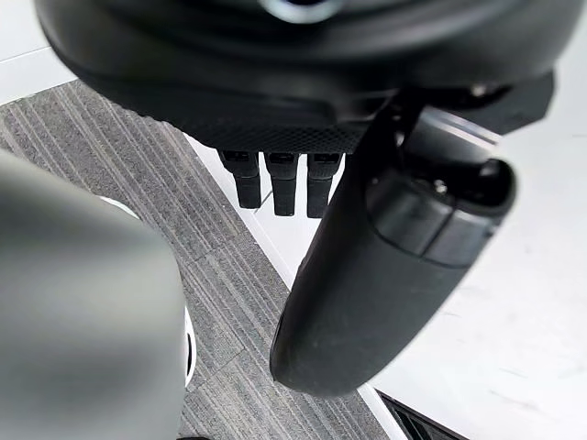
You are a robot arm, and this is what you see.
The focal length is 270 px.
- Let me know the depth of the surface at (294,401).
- 62.9 cm.
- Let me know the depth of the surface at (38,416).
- 6.1 cm.
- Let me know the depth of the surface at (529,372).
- 21.4 cm.
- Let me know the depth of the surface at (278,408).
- 61.4 cm.
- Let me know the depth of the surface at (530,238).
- 16.0 cm.
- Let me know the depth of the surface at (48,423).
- 6.2 cm.
